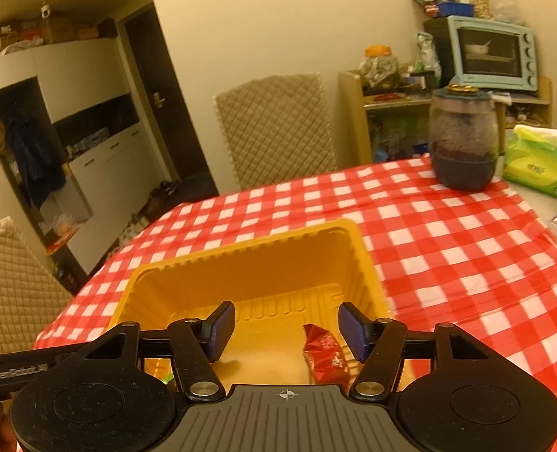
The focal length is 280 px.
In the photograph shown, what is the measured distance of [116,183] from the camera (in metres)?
2.288

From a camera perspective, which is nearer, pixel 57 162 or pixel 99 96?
pixel 57 162

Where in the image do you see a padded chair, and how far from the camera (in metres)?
[276,130], 1.072 metres

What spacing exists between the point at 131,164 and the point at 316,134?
7.254 ft

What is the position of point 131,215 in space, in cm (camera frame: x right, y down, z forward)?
(-141.7, -11.5, 245.7)

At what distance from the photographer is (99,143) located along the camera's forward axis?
209.0 cm

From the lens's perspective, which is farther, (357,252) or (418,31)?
(418,31)

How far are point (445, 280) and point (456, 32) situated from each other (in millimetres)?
1011

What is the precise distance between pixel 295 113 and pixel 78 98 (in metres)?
2.090

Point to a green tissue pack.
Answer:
[536,160]

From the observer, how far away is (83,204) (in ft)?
6.103

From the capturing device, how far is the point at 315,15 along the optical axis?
38.71 inches

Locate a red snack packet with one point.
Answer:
(325, 356)

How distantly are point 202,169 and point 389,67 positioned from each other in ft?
8.623

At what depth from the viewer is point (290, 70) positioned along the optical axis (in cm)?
113.5

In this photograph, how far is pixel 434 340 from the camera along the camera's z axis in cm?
7.6

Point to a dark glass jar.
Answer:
[463, 145]

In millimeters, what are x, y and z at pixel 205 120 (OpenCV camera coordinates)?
(-361, -524, 1297)

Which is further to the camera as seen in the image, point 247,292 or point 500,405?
point 247,292

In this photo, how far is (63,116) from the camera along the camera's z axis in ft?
5.443

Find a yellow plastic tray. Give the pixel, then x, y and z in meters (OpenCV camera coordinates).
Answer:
(246, 258), at (-0.035, 0.035, 0.303)

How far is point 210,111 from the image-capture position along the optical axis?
1272mm

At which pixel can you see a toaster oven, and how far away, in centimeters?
(491,51), 71.6 centimeters
